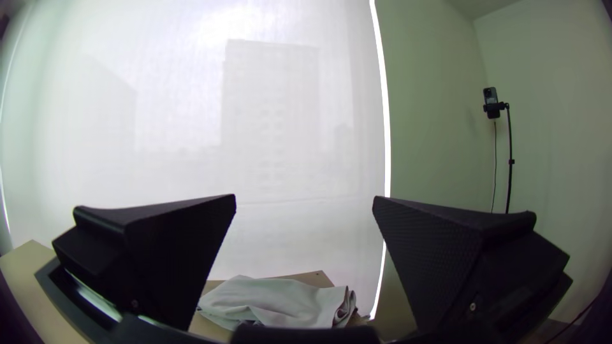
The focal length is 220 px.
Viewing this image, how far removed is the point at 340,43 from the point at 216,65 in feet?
1.316

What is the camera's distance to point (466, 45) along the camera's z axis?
88.6 centimetres

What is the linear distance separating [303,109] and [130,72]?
0.541 meters

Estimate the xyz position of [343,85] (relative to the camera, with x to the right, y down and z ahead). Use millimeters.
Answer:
(120, -188, 665)

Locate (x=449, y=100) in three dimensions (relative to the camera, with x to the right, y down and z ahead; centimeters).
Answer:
(63.3, -19.4, 79.3)

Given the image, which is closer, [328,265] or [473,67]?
[328,265]

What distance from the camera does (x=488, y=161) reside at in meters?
0.852

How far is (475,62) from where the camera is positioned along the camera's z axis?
2.959ft

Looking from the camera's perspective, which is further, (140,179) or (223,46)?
(223,46)

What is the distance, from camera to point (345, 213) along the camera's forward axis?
2.138 feet

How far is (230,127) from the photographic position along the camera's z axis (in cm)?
55.8

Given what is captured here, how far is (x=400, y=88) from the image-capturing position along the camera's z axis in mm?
722

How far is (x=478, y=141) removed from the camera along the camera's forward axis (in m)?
0.835

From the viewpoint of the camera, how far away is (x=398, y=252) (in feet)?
0.255

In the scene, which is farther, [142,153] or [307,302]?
[142,153]

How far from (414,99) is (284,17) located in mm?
543

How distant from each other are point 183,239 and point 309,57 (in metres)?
0.651
